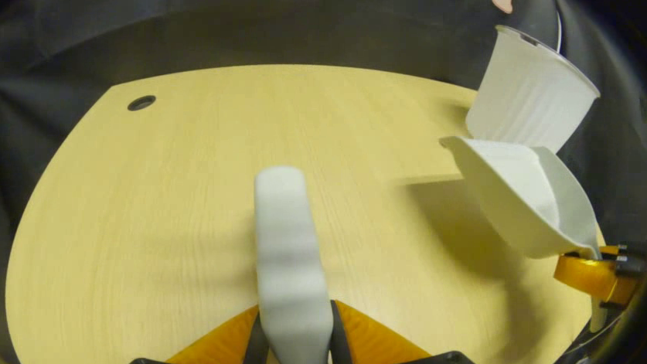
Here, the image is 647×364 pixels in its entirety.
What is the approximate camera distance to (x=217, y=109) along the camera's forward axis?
0.35 meters

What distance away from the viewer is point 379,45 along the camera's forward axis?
479mm

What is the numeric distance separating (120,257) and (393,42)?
65.9 cm

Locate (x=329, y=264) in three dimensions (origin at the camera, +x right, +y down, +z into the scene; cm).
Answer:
(0.7, 8.4, 20.9)

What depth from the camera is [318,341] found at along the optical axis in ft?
0.32

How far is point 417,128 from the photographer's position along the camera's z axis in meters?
0.38

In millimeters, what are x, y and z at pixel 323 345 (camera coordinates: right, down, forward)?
(3, 91, 95)

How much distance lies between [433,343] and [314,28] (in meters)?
0.60

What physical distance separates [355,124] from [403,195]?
15.0 centimetres

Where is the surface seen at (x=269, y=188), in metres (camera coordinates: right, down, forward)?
(-0.033, 0.005, 0.149)

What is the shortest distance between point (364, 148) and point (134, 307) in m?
0.34

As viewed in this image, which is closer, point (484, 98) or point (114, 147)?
point (114, 147)

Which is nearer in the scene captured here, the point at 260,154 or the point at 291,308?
the point at 291,308

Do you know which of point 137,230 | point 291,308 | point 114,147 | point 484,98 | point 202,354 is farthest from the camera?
point 484,98

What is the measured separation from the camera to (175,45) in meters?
0.37

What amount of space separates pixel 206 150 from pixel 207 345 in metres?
0.26

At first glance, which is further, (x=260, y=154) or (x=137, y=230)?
(x=260, y=154)

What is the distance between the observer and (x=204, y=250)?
19.6 cm

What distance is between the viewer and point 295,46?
1.492ft

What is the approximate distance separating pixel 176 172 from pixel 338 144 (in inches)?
8.28

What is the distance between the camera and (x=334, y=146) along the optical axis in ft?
1.04

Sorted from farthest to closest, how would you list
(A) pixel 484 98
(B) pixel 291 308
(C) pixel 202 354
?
(A) pixel 484 98 → (B) pixel 291 308 → (C) pixel 202 354

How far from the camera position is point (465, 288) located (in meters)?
0.20
